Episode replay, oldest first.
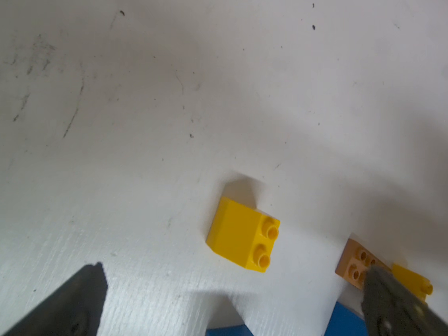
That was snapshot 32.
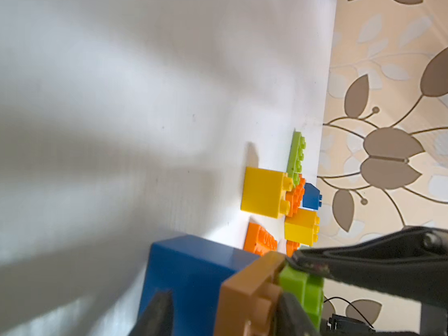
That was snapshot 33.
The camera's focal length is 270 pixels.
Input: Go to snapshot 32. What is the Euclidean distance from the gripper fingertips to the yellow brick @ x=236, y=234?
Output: 70mm
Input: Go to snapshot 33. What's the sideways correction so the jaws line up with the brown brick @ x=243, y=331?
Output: 4mm right
